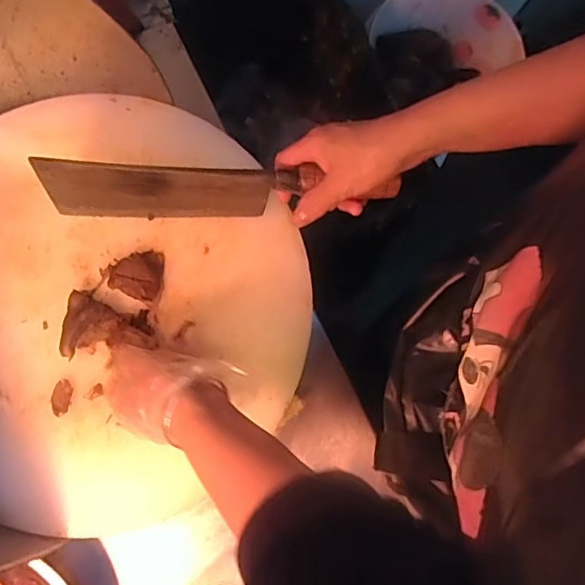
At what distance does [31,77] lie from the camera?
48.4cm

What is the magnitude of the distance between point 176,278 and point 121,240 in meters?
0.07

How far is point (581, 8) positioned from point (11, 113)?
1511 millimetres

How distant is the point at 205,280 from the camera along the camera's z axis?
0.52 meters

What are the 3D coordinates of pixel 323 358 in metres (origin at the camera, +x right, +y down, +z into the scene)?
(0.030, 0.068, 0.583)

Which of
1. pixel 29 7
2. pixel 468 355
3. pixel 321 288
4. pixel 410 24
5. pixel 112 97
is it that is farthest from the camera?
pixel 410 24

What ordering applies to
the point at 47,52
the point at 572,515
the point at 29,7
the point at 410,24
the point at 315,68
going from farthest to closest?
1. the point at 410,24
2. the point at 315,68
3. the point at 47,52
4. the point at 29,7
5. the point at 572,515

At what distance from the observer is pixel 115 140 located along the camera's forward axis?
1.710 ft

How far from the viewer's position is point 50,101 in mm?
524

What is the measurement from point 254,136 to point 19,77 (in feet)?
1.51

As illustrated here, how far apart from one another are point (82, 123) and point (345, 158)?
282mm

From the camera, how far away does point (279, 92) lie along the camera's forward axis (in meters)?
0.91

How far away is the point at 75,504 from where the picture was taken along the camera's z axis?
0.46 metres

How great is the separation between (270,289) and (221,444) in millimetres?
202

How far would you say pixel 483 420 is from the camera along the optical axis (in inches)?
11.42

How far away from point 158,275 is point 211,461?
0.21 m

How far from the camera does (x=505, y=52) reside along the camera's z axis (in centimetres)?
102.9

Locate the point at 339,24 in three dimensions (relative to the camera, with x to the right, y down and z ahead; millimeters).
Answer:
(60, -361, 729)

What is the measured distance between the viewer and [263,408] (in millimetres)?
505

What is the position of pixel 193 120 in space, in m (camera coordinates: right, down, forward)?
(-0.103, -0.176, 0.542)

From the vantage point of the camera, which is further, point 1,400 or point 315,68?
point 315,68

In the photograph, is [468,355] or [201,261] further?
[201,261]

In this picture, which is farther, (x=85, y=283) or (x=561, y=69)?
(x=85, y=283)
